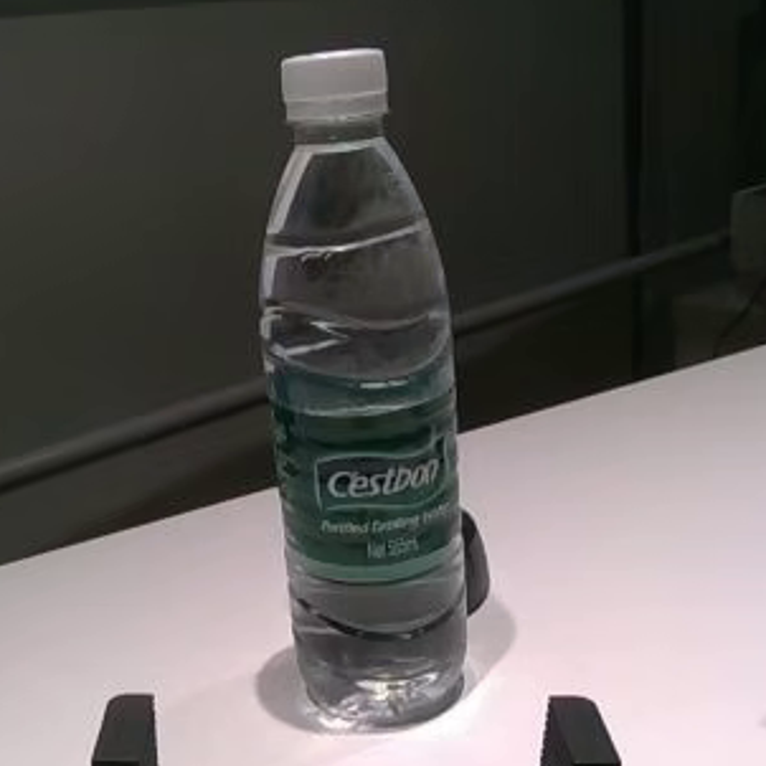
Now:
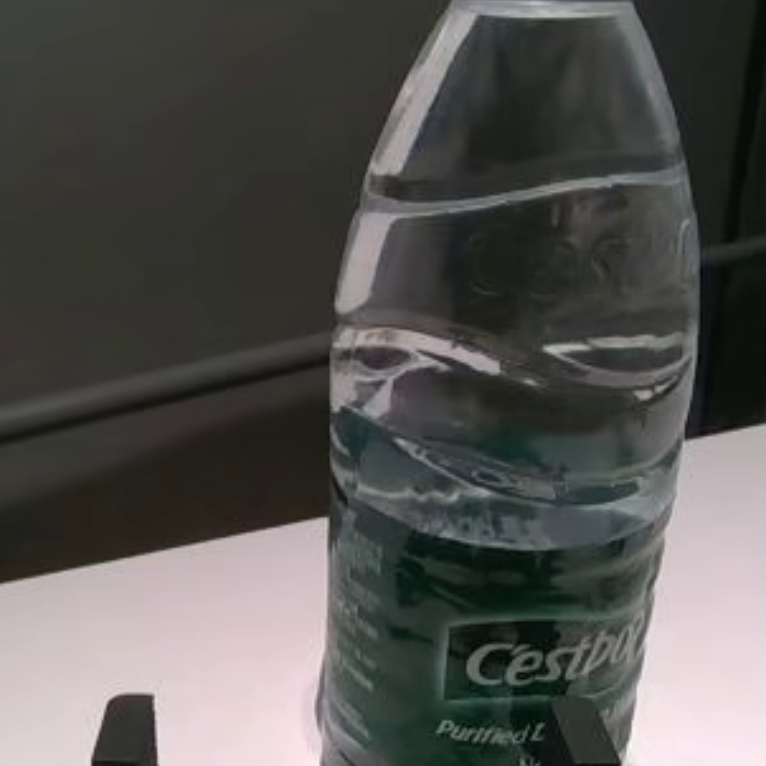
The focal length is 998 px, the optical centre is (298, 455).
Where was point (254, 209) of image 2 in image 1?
[218, 276]
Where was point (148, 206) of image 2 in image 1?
[130, 283]
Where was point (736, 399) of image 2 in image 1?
hidden
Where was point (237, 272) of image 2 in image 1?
[209, 330]
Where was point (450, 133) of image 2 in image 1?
[304, 209]
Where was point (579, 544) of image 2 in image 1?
[393, 395]
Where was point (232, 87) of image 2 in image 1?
[189, 179]
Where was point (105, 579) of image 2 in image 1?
[141, 537]
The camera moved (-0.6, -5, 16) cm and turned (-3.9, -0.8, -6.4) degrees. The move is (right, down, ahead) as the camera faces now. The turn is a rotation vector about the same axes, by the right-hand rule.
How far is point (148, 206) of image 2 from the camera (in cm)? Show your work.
Same point in image 1: (130, 283)
Lens distortion: small
Corrected for the turn = (130, 283) rotated by (3.9, 0.8, 6.4) degrees = (166, 195)
Disparity in x = 166 - 148 = 18 px
Pixels from centre = 166 - 298 = -132 px
Depth = (focal length × move right - pixels from centre × move ahead) / disparity = (998 × (-0.6) - (-132) × 16) / 18 = (-598.8 - (-2112)) / 18 = 1513.2 / 18 = 84.1 cm
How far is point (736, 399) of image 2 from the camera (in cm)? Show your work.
Same point in image 1: hidden, so can't triangulate
Depth by eye ≈ 132.4 cm
